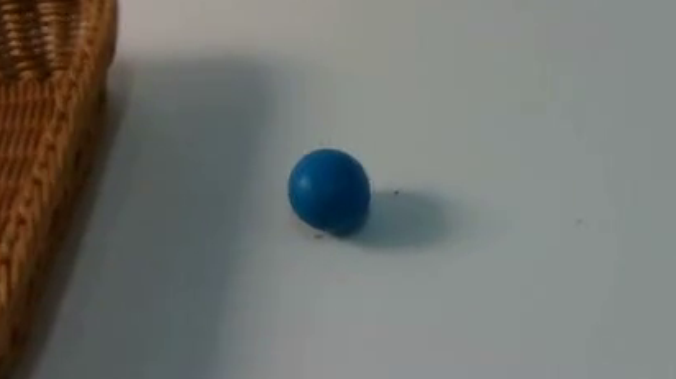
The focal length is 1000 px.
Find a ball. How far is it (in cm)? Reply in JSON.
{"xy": [330, 189], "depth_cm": 50.0}
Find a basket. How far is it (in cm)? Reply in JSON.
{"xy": [9, 146], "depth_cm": 56.7}
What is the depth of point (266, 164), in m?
0.568
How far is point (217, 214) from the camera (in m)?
0.542
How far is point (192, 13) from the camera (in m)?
0.672
